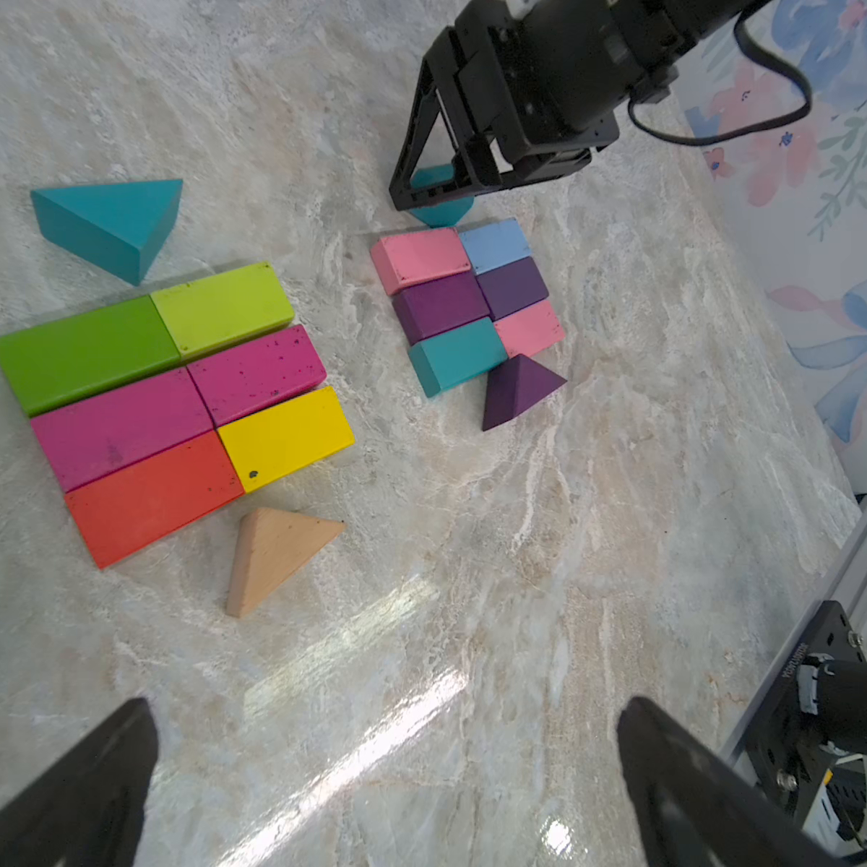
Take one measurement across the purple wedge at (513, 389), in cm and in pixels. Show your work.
Physical span ≈ 3.4 cm
Endpoints: (498, 366), (528, 410)
Span in the image = √((528 − 498)² + (410 − 366)²) = 53 px
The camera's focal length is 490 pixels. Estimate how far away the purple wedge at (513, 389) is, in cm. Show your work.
Distance from the camera = focal length × physical span / span in the image = 490 × 3.4 / 53 = 31.4 cm
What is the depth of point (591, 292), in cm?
39.1
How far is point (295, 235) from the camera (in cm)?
27.1
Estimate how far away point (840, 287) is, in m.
0.534
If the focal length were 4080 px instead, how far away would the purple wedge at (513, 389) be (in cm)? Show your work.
Distance from the camera = focal length × physical span / span in the image = 4080 × 3.4 / 53 = 261.7 cm
